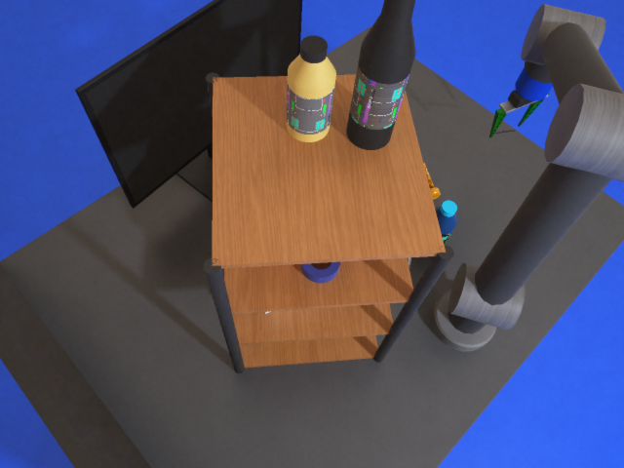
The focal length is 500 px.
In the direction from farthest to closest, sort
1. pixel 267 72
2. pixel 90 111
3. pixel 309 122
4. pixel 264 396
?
pixel 267 72, pixel 264 396, pixel 90 111, pixel 309 122

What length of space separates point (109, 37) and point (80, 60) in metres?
0.182

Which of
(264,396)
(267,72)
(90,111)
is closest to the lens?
(90,111)

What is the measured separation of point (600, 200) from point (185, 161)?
968mm

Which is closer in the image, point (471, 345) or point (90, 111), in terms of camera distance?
point (90, 111)

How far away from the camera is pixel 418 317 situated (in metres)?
1.020

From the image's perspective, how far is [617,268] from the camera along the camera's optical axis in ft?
5.952

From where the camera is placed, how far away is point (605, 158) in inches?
22.19

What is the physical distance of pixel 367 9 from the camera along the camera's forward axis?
8.029 ft

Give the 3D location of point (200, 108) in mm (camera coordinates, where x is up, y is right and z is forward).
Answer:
(246, -220, 981)

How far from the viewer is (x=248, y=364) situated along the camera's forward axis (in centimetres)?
94.5

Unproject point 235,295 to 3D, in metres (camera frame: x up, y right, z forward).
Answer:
(-0.087, -0.107, 0.697)

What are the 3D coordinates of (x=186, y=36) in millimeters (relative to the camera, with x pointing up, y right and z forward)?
(330, -209, 834)

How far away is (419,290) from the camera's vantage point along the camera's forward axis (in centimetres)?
66.4

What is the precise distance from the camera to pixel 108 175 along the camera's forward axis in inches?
74.04

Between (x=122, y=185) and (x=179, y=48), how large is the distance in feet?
0.906

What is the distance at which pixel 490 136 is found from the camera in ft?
3.603

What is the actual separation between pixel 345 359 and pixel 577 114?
0.598 metres

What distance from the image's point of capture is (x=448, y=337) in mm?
969

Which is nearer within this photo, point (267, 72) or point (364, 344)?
point (364, 344)

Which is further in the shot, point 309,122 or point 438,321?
point 438,321

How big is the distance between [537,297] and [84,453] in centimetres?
89.5

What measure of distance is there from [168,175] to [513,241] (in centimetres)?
67.6
